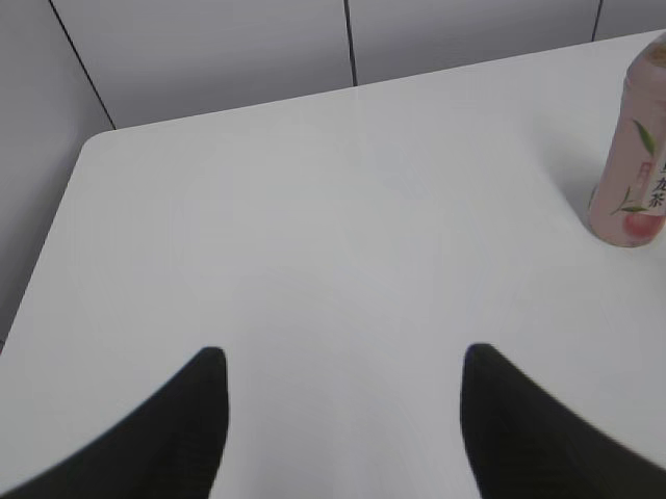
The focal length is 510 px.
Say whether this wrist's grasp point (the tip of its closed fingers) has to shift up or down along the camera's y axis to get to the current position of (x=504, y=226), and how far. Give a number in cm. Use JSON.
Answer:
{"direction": "up", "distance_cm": 4.1}

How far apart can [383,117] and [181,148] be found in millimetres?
272

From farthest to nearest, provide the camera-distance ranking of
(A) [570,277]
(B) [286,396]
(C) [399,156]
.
(C) [399,156] > (A) [570,277] > (B) [286,396]

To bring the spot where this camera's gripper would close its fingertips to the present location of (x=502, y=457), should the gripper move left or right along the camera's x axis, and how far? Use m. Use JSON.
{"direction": "right", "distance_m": 0.029}

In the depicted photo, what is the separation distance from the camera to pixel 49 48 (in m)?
0.692

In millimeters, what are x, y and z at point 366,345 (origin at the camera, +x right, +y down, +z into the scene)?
(29, 96, 432)

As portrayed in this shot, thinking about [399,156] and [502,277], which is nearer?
[502,277]

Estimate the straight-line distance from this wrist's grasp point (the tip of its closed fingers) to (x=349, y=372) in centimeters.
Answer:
30.6

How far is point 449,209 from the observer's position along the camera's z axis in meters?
0.537

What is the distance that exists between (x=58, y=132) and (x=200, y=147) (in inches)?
7.73

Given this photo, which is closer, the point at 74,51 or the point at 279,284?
the point at 279,284

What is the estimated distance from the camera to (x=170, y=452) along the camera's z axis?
84 mm

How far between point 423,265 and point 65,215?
0.425 metres

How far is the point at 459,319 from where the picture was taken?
1.439 ft

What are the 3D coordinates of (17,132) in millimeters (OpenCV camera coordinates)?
(-374, -118, 613)

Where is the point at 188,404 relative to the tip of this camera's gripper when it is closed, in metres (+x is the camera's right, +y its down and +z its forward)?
(-0.029, -0.004, -0.027)

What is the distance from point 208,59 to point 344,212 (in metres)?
0.380

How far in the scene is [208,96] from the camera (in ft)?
2.668

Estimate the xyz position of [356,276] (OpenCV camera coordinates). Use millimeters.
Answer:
(23, 42, 488)

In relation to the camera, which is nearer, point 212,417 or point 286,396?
point 212,417

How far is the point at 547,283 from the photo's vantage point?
0.455 m

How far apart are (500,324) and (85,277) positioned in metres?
0.409

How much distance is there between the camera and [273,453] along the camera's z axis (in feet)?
1.235

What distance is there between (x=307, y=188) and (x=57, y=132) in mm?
366

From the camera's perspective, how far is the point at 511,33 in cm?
79.8

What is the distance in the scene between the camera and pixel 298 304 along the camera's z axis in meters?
0.472

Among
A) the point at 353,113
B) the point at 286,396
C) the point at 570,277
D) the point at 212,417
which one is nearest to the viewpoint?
the point at 212,417
